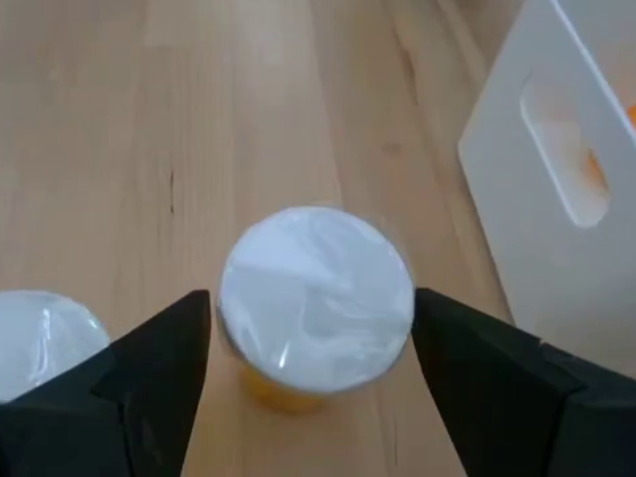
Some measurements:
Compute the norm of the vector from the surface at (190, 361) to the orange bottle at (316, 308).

About 0.028 meters.

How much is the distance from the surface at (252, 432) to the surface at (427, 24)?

My estimate is 0.240 meters.

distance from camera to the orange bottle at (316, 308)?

0.093 meters or so.

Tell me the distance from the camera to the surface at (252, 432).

0.140 meters or so.

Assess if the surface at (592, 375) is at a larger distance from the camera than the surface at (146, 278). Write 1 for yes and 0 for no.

0

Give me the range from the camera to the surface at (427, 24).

Estimated at 0.258 meters.

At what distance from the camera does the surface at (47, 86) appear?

That's 0.195 meters.

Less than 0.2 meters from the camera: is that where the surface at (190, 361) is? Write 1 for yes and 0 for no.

1

